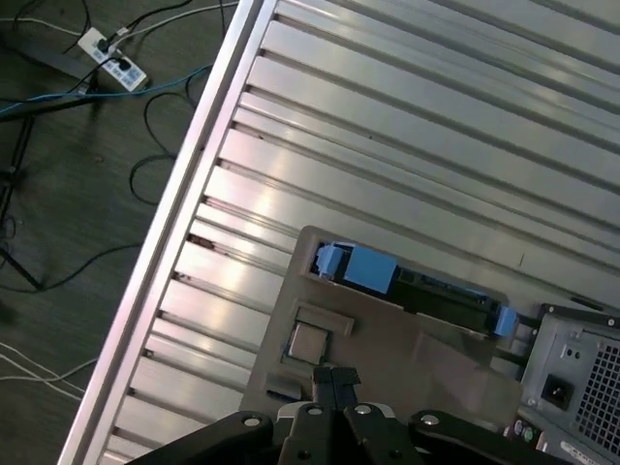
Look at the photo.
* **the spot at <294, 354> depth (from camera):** 14.0 in
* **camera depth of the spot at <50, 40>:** 47.7 in
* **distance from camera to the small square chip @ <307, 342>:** 14.1 in
